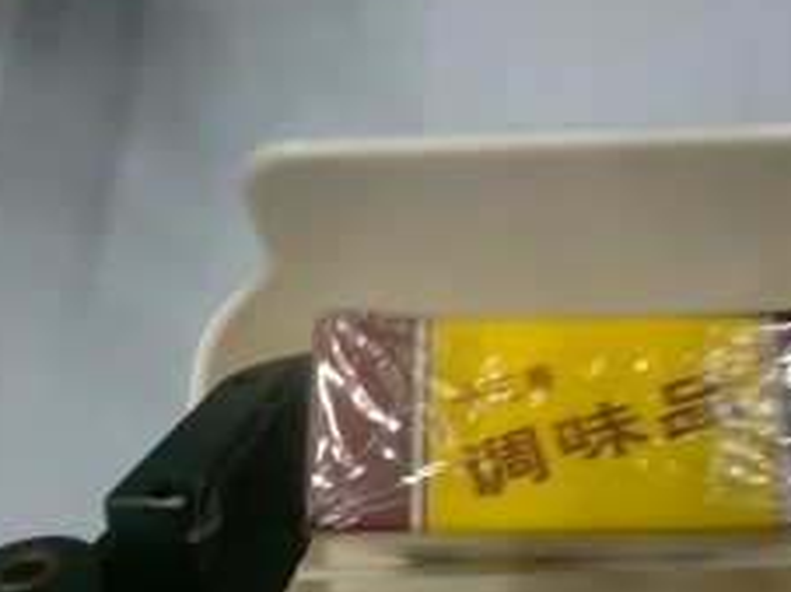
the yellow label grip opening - 2 centimetres
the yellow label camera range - 8 centimetres
